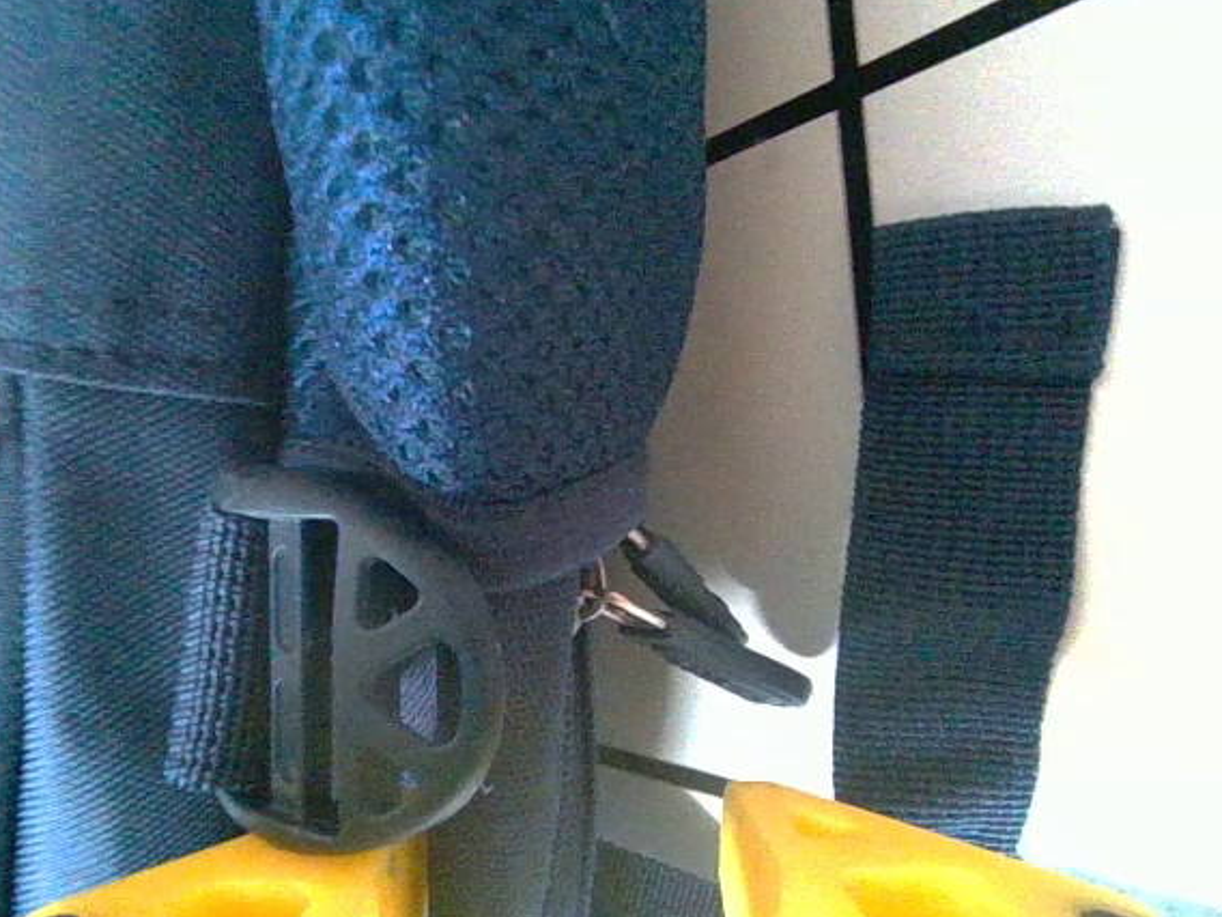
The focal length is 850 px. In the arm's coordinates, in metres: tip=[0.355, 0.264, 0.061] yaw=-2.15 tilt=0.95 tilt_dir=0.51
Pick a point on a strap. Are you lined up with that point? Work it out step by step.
Strap: pixel (992, 302)
Where the gripper would land, going straight down: (577, 828)
Gap right in the image ≈ 0.024 m
Gap up in the image ≈ 0.058 m
Image right, in the arm's axes = (cos(yaw), sin(yaw)) = (cos(-2.15), sin(-2.15)) = (-0.547, -0.837)
Image up, in the arm's axes = (-sin(yaw), cos(yaw)) = (0.837, -0.547)
Move = gap right · image right + gap up · image up = 0.024 · (-0.547, -0.837) + 0.058 · (0.837, -0.547) = (0.035, -0.052) m
New position = tip + move = (0.355, 0.264) + (0.035, -0.052) = (0.390, 0.212) m
Length of the move = √(0.035² + (-0.052)²) = 0.063 m
Lined up (within 0.02 m)? 0.063 ≥ 0.02, so no
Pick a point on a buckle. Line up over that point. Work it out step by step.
Buckle: pixel (375, 608)
Where the gripper would land, going straight down: (577, 828)
Gap right in the image ≈ 0.003 m
Gap up in the image ≈ 0.028 m
Image right, in the arm's axes = (cos(yaw), sin(yaw)) = (cos(-2.15), sin(-2.15)) = (-0.547, -0.837)
Image up, in the arm's axes = (-sin(yaw), cos(yaw)) = (0.837, -0.547)
Move = gap right · image right + gap up · image up = 0.003 · (-0.547, -0.837) + 0.028 · (0.837, -0.547) = (0.022, -0.018) m
New position = tip + move = (0.355, 0.264) + (0.022, -0.018) = (0.377, 0.246) m
Length of the move = √(0.022² + (-0.018)²) = 0.028 m
Already lined up (within 0.02 m)? 0.028 ≥ 0.02, so no
